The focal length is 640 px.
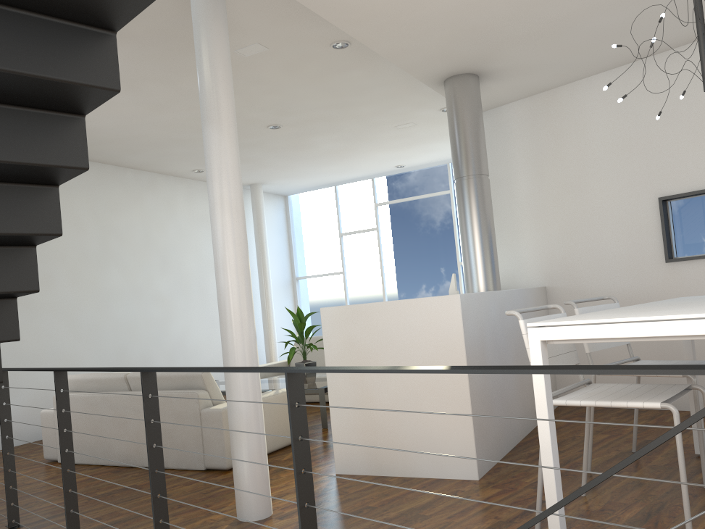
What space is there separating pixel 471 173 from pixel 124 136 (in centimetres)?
297

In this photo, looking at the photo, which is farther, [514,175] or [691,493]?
[514,175]

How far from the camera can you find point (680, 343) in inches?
154

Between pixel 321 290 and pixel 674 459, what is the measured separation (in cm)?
592

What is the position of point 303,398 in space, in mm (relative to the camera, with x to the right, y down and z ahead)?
(-111, 305, 1454)

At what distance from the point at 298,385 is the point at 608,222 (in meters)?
3.35

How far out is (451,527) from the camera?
231 cm

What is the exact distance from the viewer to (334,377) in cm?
323

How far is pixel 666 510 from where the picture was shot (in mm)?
2263

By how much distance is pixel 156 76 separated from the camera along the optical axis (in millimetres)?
4112

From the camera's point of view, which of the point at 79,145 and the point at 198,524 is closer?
the point at 79,145

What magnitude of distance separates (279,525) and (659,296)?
279 centimetres

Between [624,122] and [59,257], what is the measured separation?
15.1 ft

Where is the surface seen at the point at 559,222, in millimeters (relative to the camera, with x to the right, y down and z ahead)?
(1439, -293, 4464)

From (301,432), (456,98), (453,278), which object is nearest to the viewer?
(301,432)

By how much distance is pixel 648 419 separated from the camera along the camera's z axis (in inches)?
148

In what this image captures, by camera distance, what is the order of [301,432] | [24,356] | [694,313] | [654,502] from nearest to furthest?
[301,432], [694,313], [654,502], [24,356]

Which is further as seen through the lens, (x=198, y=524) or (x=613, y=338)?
(x=198, y=524)

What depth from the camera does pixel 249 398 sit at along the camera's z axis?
2.64m

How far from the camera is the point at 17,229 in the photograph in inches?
80.2

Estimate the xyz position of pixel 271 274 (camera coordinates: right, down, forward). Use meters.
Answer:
(-1.04, 0.13, 8.22)

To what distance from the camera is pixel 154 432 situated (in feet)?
6.28

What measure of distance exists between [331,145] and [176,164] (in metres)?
1.56
